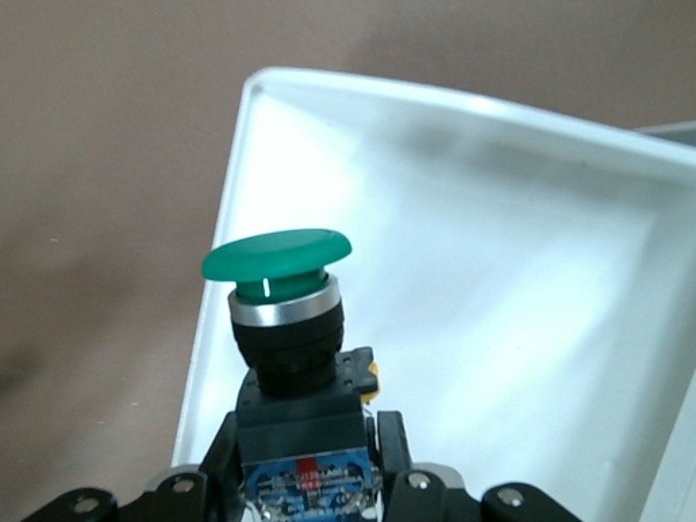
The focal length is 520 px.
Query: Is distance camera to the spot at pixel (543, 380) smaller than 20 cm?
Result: no
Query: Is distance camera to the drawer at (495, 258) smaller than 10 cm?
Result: no
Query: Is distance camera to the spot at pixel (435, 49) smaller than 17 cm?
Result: no
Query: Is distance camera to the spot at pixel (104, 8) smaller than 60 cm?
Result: yes
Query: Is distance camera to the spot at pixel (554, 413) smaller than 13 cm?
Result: no
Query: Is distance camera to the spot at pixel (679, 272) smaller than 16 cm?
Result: no
